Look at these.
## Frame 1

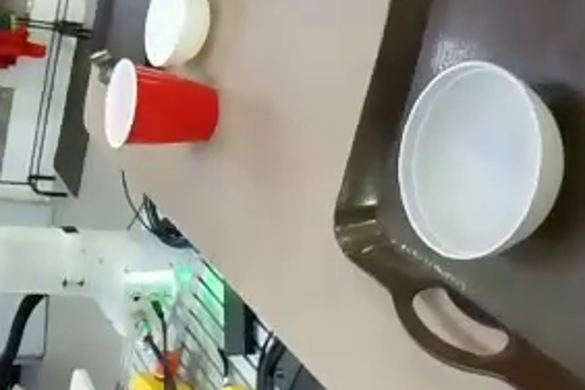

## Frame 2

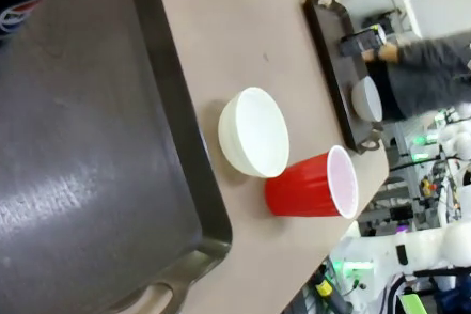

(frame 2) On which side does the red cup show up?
right

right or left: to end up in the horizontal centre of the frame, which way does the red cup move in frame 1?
right

